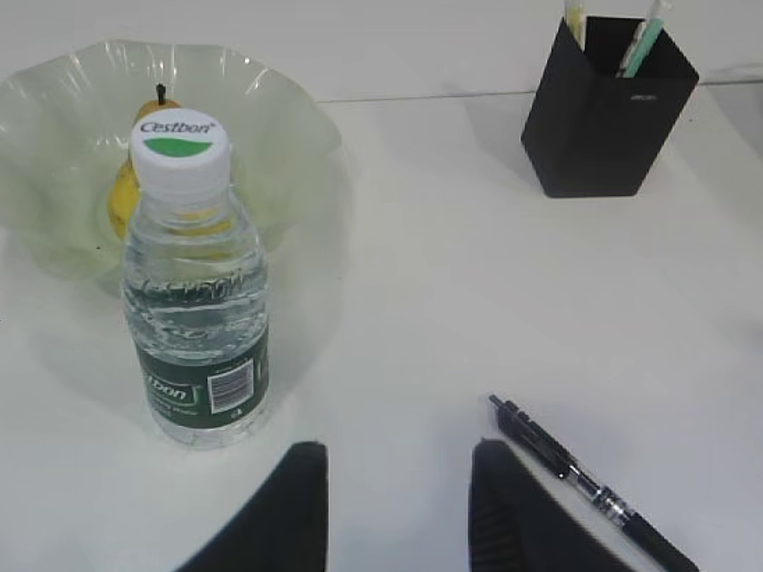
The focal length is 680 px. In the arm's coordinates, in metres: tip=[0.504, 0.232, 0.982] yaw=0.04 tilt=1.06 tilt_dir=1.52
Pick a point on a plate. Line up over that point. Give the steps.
Plate: pixel (288, 118)
Where the gripper would land: below the image
Offset right in the image ~ -0.043 m
Offset up in the image ~ 0.338 m
Image right, in the arm's axes = (cos(yaw), sin(yaw)) = (cos(0.04), sin(0.04)) = (0.999, 0.040)
Image up, in the arm's axes = (-sin(yaw), cos(yaw)) = (-0.040, 0.999)
Move = offset right * image right + offset up * image up = -0.043 * (0.999, 0.040) + 0.338 * (-0.040, 0.999) = (-0.056, 0.336) m
Target = tip + move = (0.504, 0.232) + (-0.056, 0.336) = (0.448, 0.568) m
Distance to move = sqrt((-0.056)**2 + 0.336**2) = 0.341 m
Lined up before the move (within 0.02 m)? 0.341 >= 0.02, so no
